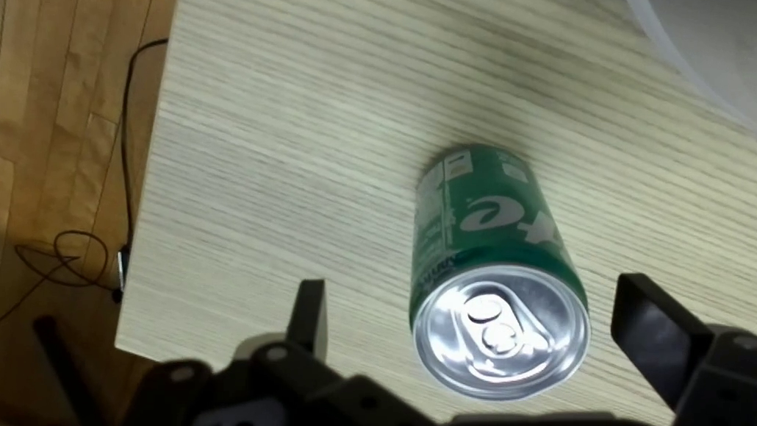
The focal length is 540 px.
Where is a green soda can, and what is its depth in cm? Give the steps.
Location: (500, 319)
Opposite edges: (412, 283), (571, 262)
Span in the image = sqrt((571 - 412)**2 + (283 - 262)**2) = 160 px
True span ~ 4.9 cm
Distance = focal length * true span / span in the image = 540 * 4.9 / 160 = 16.5 cm
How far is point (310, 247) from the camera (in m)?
0.279
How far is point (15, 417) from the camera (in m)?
1.481
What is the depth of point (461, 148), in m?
0.246
